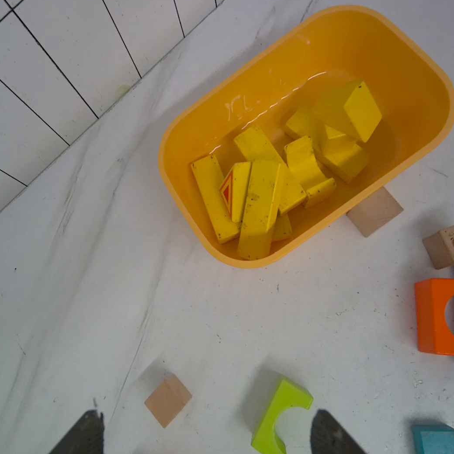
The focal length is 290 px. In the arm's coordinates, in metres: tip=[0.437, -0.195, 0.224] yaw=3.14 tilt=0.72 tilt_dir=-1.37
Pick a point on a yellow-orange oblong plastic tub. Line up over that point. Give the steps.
Yellow-orange oblong plastic tub: pixel (346, 45)
Going straight down, the gripper lands at: (235, 362)
Error right in the image ~ 0.126 m
Error up in the image ~ 0.296 m
Image right, in the arm's axes = (cos(yaw), sin(yaw)) = (cos(3.14), sin(3.14)) = (-1.000, 0.002)
Image up, in the arm's axes = (-sin(yaw), cos(yaw)) = (-0.002, -1.000)
Move = error right * image right + error up * image up = 0.126 * (-1.000, 0.002) + 0.296 * (-0.002, -1.000) = (-0.127, -0.296) m
Goal = tip + move = (0.437, -0.195) + (-0.127, -0.296) = (0.310, -0.491) m
Distance to move = sqrt((-0.127)**2 + (-0.296)**2) = 0.322 m
Lined up to begin with (within 0.02 m)? 0.322 >= 0.02, so no
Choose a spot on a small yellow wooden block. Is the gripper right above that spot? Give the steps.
Small yellow wooden block: pixel (346, 109)
Going straight down, the gripper lands at: (235, 362)
Error right in the image ~ 0.105 m
Error up in the image ~ 0.198 m
Image right, in the arm's axes = (cos(yaw), sin(yaw)) = (cos(3.14), sin(3.14)) = (-1.000, 0.002)
Image up, in the arm's axes = (-sin(yaw), cos(yaw)) = (-0.002, -1.000)
Move = error right * image right + error up * image up = 0.105 * (-1.000, 0.002) + 0.198 * (-0.002, -1.000) = (-0.105, -0.198) m
Goal = tip + move = (0.437, -0.195) + (-0.105, -0.198) = (0.332, -0.393) m
Distance to move = sqrt((-0.105)**2 + (-0.198)**2) = 0.224 m
Lined up (within 0.02 m)? 0.224 >= 0.02, so no
